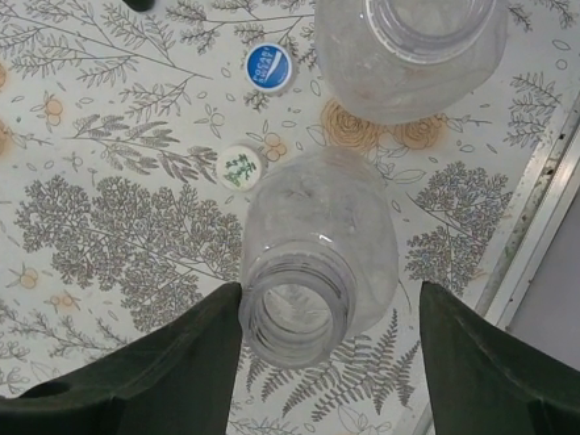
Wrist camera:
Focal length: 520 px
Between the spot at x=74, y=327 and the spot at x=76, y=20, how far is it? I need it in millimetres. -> 204 mm
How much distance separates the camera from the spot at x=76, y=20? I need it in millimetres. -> 333 mm
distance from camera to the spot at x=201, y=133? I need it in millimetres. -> 335 mm
